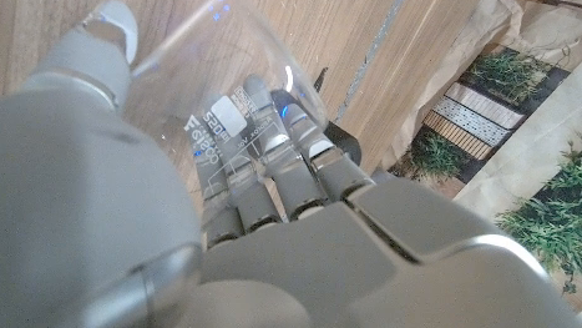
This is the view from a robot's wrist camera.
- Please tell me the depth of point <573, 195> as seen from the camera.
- approx. 46.8 cm
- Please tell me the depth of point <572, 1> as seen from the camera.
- approx. 47.7 cm
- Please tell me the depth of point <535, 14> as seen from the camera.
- approx. 50.3 cm
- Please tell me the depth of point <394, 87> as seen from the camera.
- approx. 49.4 cm
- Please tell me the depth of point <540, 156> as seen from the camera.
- approx. 48.6 cm
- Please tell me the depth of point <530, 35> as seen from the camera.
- approx. 50.4 cm
